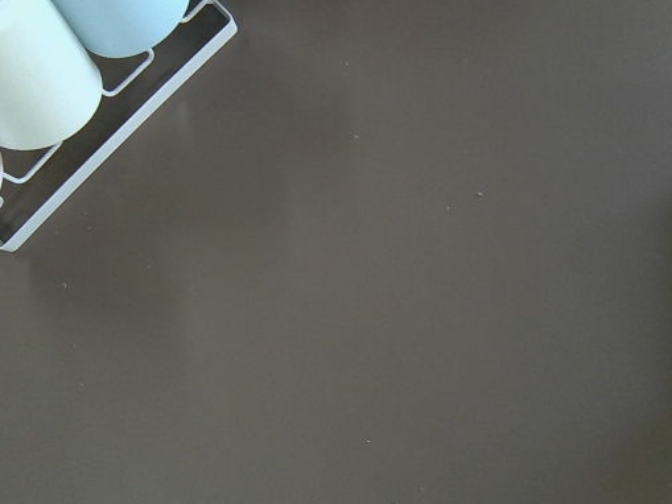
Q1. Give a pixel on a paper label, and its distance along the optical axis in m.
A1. I'd need a view that shows the paper label, and this one doesn't.

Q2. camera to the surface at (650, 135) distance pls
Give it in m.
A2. Roughly 0.400 metres

